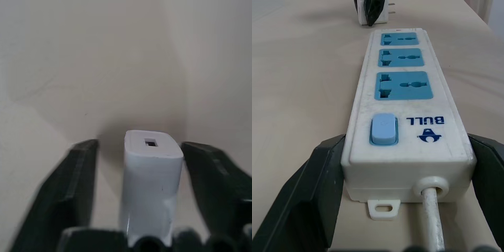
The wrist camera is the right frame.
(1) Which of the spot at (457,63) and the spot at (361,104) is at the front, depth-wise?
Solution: The closer one is the spot at (361,104).
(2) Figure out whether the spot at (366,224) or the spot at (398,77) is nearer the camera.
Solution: I'd say the spot at (366,224).
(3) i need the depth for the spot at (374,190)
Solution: 9.7 centimetres, roughly.
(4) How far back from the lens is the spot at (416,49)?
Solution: About 16.8 centimetres.
